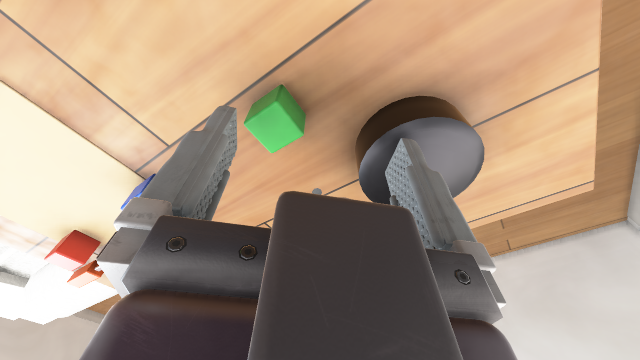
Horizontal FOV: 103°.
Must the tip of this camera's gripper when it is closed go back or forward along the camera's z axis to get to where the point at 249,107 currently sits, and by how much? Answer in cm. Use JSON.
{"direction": "forward", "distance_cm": 3.8}

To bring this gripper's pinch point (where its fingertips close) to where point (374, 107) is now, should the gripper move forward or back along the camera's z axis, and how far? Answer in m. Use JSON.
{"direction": "forward", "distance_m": 0.037}

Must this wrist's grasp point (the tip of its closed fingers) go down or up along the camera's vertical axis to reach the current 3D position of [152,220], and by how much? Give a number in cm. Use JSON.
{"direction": "down", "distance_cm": 3.5}

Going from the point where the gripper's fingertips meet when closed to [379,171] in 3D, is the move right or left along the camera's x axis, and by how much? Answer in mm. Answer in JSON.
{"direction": "right", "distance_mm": 45}

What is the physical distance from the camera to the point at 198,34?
163 millimetres

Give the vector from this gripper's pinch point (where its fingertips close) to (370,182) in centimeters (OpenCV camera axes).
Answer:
(4.0, 2.4, 3.9)

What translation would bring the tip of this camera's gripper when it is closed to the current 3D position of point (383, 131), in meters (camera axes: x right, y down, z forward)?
(0.044, -0.010, 0.018)

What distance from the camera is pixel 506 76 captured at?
17.8cm

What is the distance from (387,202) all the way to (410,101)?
3.11 inches

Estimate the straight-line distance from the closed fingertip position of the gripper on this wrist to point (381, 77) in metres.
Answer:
0.07

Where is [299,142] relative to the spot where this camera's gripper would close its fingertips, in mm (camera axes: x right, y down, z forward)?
(-16, -9, 59)

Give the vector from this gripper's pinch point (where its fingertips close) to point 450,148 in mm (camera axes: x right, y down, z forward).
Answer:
(90, 1, 18)

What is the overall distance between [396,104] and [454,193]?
0.274 feet

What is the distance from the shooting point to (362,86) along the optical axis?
0.18m

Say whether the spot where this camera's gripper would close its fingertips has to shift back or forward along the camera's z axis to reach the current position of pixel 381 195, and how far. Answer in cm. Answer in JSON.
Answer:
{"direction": "forward", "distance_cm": 4.8}

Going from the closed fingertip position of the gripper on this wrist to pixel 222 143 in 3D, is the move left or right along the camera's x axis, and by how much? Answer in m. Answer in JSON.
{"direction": "left", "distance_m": 0.043}

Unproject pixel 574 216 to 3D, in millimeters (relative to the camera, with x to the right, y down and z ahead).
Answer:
(1450, 208, 1475)

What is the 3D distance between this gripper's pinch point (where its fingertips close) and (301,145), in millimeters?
63

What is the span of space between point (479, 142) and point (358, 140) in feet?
0.27

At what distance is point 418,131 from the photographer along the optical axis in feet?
0.55
